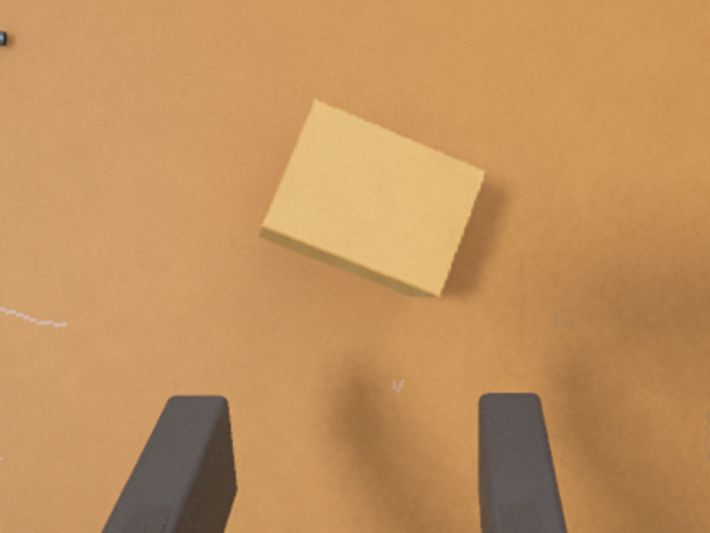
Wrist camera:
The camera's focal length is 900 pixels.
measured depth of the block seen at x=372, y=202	19.0 cm.
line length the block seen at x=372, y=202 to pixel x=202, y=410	6.6 cm.
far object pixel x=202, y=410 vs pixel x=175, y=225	Pixel x=175, y=225.
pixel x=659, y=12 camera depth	23.6 cm.
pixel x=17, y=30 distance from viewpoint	21.6 cm.
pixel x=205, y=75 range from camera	22.1 cm.
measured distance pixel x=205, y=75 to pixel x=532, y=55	8.4 cm.
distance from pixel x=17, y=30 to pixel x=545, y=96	13.1 cm.
